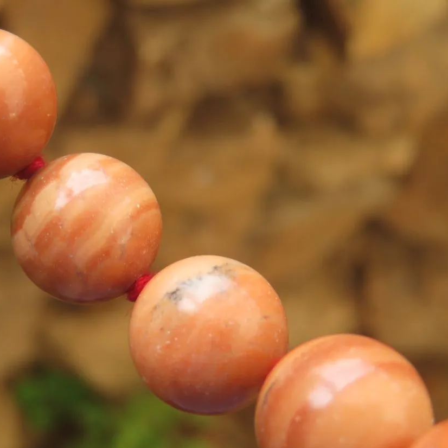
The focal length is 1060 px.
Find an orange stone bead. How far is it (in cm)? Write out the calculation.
Pixel: (207, 334)
Endpoints: (162, 399), (251, 269)
Apparent size = √((251 − 162)² + (399 − 269)²) = 158 px
Actual size ≈ 1.2 cm
Depth = focal length × actual size ÷ apparent size = 1060 × 1.2 ÷ 158 = 8.1 cm
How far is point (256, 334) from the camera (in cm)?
8.0
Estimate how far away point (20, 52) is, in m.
0.085
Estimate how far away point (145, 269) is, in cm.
8.7
